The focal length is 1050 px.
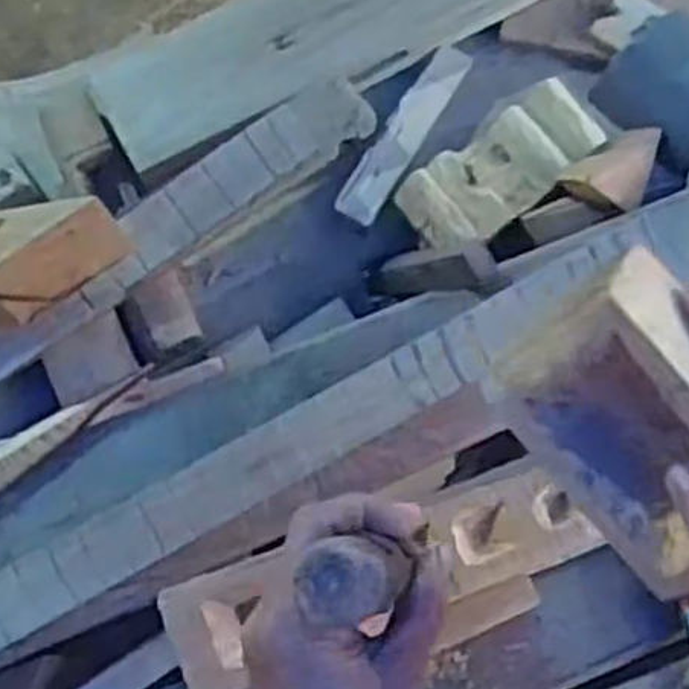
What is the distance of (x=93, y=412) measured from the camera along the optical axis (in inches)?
27.32

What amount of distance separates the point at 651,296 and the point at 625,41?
0.515 m

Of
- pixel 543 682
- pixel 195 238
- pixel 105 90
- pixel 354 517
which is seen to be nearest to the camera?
pixel 354 517

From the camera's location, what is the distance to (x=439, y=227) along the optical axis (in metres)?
0.752

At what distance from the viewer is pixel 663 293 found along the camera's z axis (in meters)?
0.350

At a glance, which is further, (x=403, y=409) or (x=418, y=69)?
(x=418, y=69)

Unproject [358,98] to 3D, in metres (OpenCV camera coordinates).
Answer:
(0.011, -0.180, 0.768)

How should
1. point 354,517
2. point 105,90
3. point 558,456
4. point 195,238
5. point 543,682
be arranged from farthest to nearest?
point 105,90, point 195,238, point 543,682, point 354,517, point 558,456

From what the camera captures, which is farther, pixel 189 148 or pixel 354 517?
pixel 189 148

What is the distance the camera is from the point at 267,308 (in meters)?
0.768

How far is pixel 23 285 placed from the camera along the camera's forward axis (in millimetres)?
661

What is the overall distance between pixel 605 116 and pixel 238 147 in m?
0.291

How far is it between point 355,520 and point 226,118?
44.1 centimetres

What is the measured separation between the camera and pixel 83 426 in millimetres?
689

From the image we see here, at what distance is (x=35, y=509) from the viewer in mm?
682

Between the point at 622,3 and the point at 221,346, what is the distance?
1.334 ft

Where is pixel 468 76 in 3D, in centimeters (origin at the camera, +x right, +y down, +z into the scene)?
(9.6, -20.6, 80.7)

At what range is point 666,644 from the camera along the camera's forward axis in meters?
0.629

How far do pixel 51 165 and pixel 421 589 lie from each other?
0.524 m

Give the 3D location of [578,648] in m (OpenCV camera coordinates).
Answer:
(0.143, 0.186, 0.632)

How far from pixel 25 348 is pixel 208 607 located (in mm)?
249

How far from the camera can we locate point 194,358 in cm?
75.2

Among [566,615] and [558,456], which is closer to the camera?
[558,456]
